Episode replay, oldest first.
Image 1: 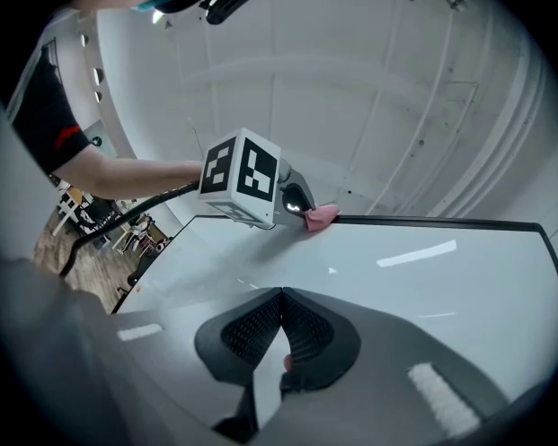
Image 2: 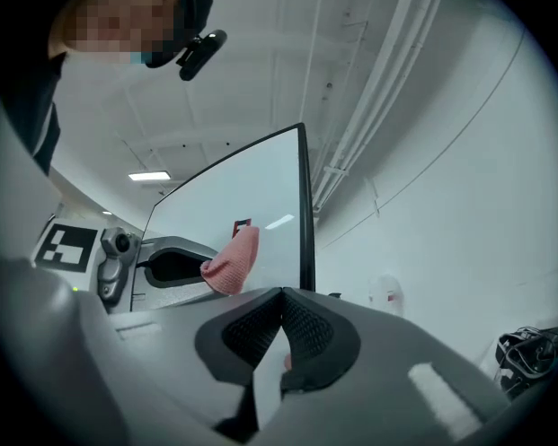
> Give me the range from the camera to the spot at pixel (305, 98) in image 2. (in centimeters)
114.4 centimetres
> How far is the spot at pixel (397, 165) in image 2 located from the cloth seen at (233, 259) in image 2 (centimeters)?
186.1 centimetres
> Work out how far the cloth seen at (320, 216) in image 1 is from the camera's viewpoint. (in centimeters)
23.9 centimetres
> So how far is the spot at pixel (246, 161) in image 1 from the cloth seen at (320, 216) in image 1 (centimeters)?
16.8 centimetres
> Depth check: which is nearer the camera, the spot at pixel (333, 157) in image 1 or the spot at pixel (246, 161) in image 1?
The spot at pixel (246, 161) in image 1
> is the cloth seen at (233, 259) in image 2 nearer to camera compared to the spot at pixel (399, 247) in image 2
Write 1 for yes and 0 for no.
1
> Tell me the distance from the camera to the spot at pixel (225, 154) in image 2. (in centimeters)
274.3 centimetres
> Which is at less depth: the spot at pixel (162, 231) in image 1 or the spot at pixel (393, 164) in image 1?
The spot at pixel (393, 164) in image 1
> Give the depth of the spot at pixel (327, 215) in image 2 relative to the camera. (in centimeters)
319.2 centimetres
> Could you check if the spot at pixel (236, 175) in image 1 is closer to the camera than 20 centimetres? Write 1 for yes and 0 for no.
1
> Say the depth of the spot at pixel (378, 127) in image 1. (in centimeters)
138.8 centimetres
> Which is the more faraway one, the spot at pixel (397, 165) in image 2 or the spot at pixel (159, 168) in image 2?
The spot at pixel (159, 168) in image 2
